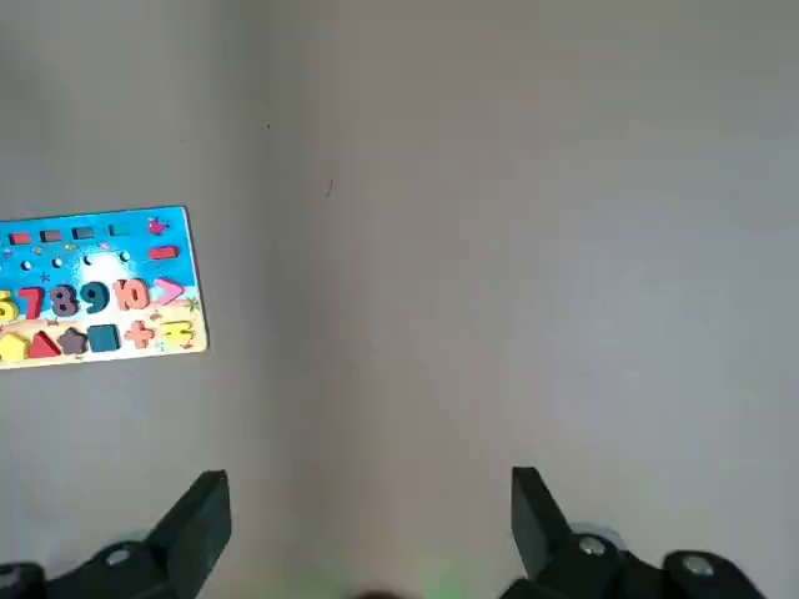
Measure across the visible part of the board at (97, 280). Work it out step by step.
True size ≈ 17.9 cm
Edge pixels: (92, 215), (104, 359)
Size in pixels = sqrt((104 - 92)^2 + (359 - 215)^2) = 144 px
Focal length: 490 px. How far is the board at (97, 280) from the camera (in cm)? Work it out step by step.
Depth = focal length * true size / size in pixels = 490 * 17.9 / 144 = 60.9 cm
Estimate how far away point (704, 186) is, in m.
0.560
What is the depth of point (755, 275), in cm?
57.8
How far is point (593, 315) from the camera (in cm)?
59.1
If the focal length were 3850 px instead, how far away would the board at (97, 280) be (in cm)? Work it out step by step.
Depth = focal length * true size / size in pixels = 3850 * 17.9 / 144 = 478.6 cm
